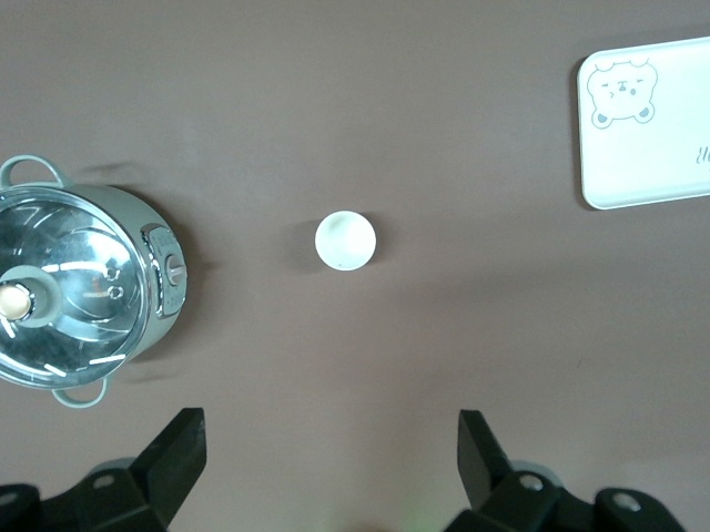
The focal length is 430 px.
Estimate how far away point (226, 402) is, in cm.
67.2
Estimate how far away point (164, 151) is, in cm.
60.6
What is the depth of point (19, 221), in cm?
50.9
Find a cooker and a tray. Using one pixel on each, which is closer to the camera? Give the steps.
Cooker: at (83, 300), depth ≈ 55.1 cm
Tray: at (653, 143), depth ≈ 62.7 cm
Comparison: 55.1 < 62.7
Closer: cooker
